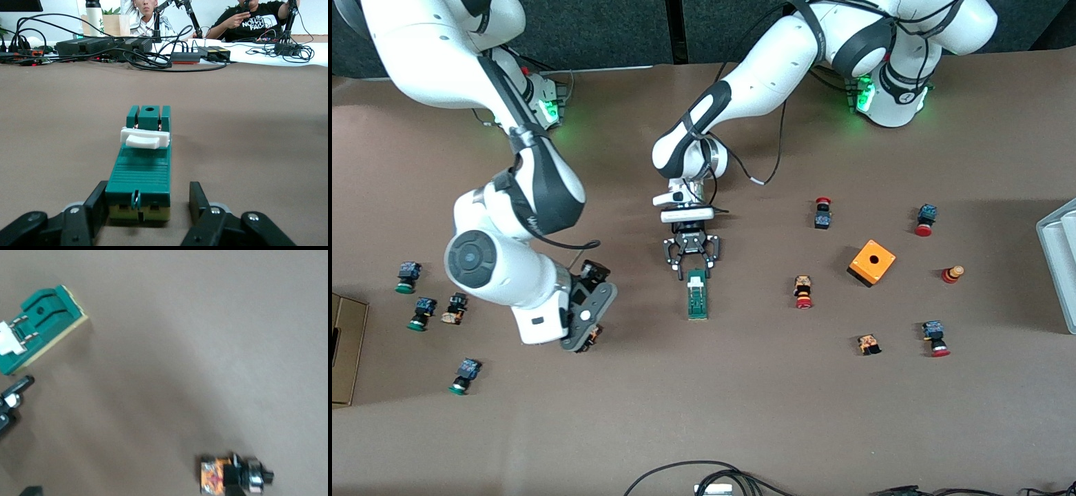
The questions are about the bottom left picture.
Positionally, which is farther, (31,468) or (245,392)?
(31,468)

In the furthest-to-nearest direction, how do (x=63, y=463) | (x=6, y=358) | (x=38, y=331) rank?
(x=63, y=463) > (x=6, y=358) > (x=38, y=331)

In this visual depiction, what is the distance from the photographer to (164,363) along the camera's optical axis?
1.190ft

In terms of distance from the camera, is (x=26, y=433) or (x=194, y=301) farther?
(x=26, y=433)

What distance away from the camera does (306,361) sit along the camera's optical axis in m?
0.342

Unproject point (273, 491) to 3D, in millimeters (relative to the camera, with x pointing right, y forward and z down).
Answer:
(124, 349, 134)

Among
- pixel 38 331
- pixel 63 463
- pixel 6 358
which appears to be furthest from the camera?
pixel 63 463

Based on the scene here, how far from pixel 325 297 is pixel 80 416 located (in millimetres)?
309

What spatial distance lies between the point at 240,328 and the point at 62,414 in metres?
0.237

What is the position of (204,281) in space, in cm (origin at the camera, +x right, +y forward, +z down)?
(4.6, 35.4, -10.3)

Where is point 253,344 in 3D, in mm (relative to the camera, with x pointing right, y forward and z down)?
(100, 349, -31)

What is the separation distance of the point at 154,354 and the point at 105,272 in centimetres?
11.3

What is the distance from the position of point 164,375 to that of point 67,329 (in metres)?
0.129

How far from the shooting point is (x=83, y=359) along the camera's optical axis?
37.5 centimetres

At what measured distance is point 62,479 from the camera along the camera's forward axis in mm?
382

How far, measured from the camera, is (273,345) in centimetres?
34.7

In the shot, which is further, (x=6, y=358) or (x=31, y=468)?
(x=31, y=468)

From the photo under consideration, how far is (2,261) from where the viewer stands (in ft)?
1.267

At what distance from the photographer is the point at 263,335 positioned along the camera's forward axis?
1.141ft

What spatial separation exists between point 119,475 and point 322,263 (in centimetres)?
33.2

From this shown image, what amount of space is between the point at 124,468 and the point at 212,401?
0.133 meters

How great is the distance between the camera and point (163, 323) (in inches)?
14.24

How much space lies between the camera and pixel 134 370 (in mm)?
367
